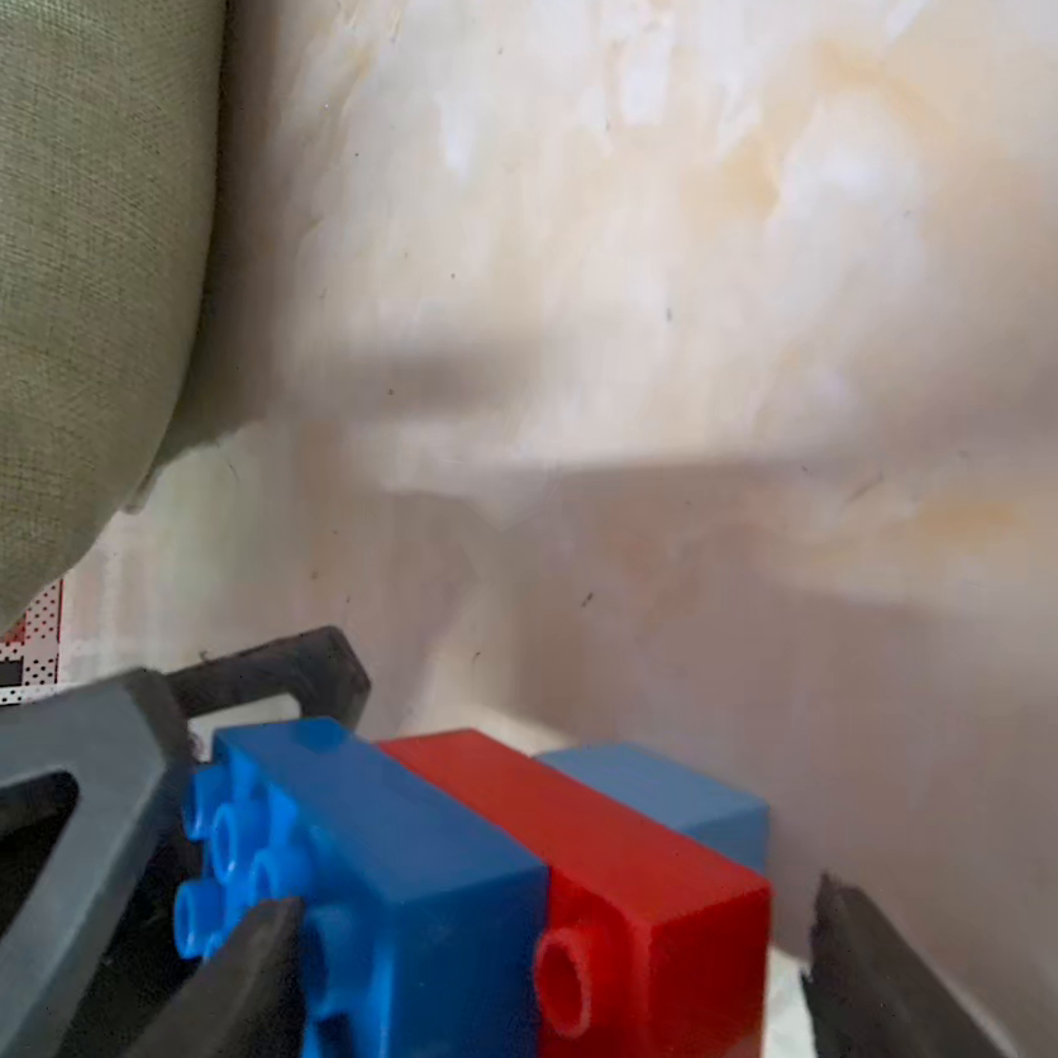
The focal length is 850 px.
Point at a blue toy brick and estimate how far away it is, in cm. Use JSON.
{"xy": [732, 820], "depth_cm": 12.0}
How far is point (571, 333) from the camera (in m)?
0.164
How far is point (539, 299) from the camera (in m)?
0.173
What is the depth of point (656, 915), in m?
0.088
